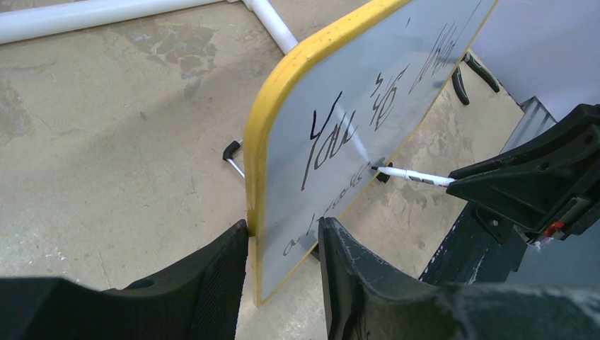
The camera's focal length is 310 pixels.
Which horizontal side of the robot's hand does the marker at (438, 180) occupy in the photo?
right
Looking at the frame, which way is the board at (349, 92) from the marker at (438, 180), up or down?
up
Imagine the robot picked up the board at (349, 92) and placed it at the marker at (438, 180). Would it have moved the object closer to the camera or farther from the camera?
farther
